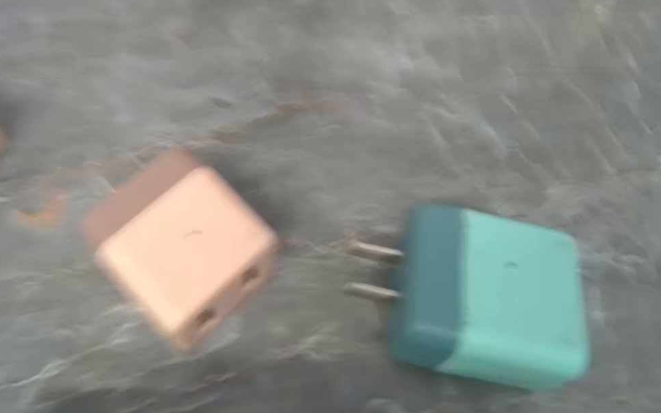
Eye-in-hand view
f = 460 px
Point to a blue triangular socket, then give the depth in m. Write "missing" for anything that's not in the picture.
missing
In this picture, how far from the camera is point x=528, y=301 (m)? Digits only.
0.136
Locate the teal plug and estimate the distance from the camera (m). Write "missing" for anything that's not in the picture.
x=494, y=300, 0.134 m
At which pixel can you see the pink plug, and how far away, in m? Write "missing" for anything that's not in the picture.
x=186, y=250, 0.129 m
